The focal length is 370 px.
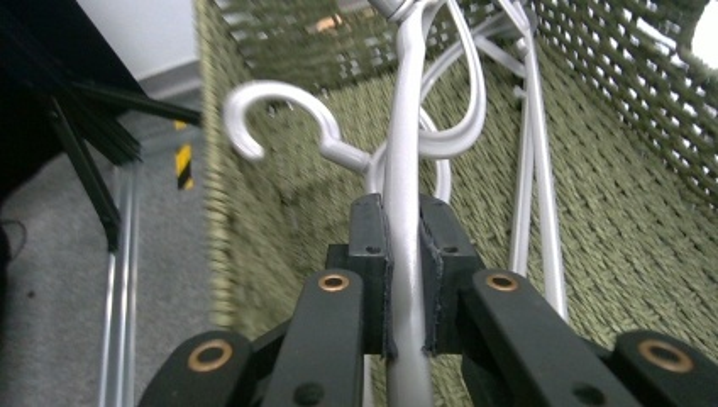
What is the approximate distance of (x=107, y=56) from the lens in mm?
1013

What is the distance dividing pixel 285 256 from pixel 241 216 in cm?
6.5

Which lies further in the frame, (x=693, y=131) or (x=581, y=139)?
(x=581, y=139)

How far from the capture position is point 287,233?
0.24 metres

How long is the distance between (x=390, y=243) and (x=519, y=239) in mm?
159

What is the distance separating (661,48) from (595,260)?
0.428 ft

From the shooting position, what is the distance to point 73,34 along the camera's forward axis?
3.069ft

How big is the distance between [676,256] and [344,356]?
0.24 meters

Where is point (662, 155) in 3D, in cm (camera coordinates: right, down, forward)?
(19.6, -3.1, 23.5)

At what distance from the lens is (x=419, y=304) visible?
85 millimetres

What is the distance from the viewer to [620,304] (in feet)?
0.66

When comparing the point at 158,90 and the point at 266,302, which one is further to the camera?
the point at 158,90

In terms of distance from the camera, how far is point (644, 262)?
210 mm

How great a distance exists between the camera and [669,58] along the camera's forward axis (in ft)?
0.69

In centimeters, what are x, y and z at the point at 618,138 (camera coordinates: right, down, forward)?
(18.0, -4.5, 25.3)

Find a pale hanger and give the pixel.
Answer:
(407,194)

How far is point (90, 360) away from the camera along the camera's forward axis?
86.7 cm

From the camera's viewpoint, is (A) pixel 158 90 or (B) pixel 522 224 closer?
(B) pixel 522 224
